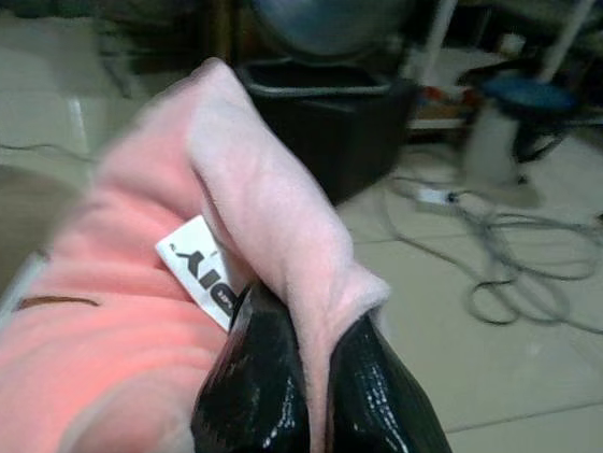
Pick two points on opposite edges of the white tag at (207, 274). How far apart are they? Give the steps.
True size ≈ 1.4 cm
Endpoints: (187, 291), (231, 255)
Size in the image = √((231 - 187)² + (291 - 255)²) = 57 px
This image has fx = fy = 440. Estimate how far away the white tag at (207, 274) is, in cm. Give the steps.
Distance = focal length × true size / size in the image = 440 × 1.4 / 57 = 10.8 cm
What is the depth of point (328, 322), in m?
0.067
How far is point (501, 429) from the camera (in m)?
0.881
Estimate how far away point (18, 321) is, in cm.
11.7
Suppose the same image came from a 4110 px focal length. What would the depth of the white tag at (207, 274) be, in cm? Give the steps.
Distance = focal length × true size / size in the image = 4110 × 1.4 / 57 = 100.9 cm
